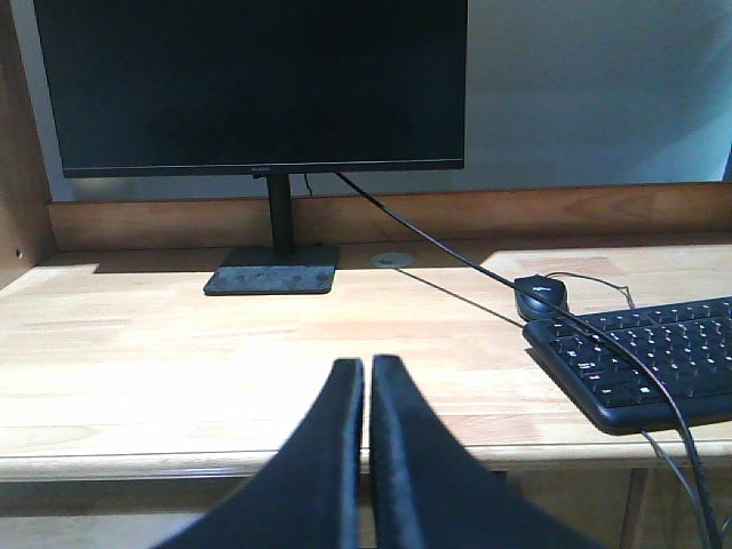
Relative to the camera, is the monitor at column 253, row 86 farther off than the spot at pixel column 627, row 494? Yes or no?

Yes

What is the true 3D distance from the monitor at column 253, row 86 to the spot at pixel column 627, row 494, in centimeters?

~61.3 centimeters

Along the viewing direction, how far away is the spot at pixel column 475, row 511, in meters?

Estimated at 0.065 meters.

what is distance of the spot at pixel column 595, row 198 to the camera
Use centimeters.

Close to 93.2 centimeters.

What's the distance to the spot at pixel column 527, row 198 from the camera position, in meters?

The spot at pixel column 527, row 198 sits about 0.932 meters away.

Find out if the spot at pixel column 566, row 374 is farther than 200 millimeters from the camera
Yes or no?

Yes

